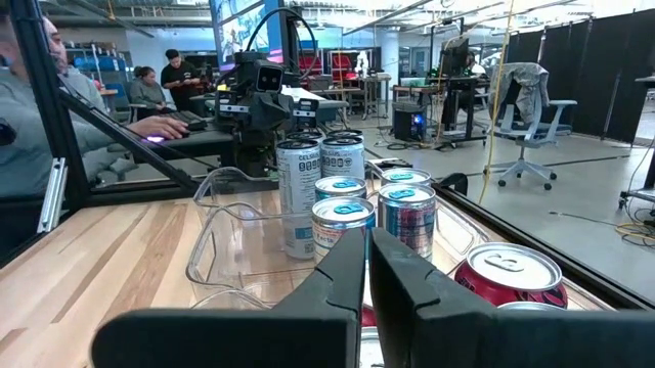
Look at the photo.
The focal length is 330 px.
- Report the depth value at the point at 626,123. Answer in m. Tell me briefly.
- The camera is 4.30m from the point at 626,123.
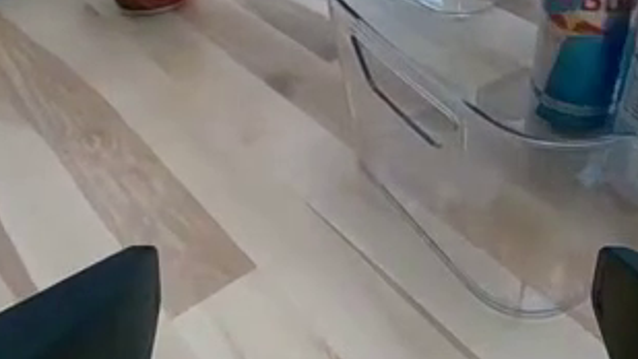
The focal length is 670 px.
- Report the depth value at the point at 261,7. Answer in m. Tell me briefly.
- The camera is 0.51m from the point at 261,7.
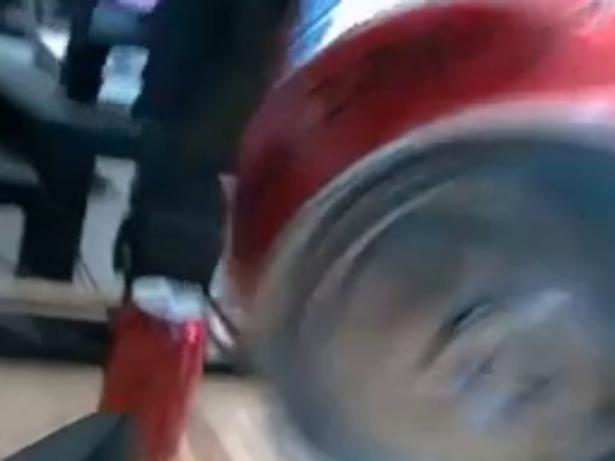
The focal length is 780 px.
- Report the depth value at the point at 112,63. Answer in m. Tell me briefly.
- The camera is 0.23m from the point at 112,63.
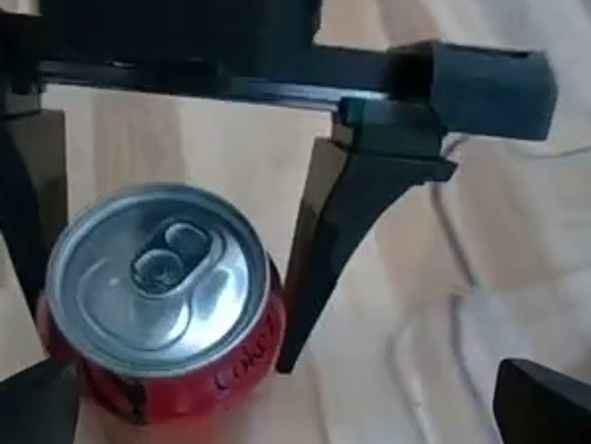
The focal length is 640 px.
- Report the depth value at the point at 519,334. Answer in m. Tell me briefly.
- The camera is 0.30m from the point at 519,334.
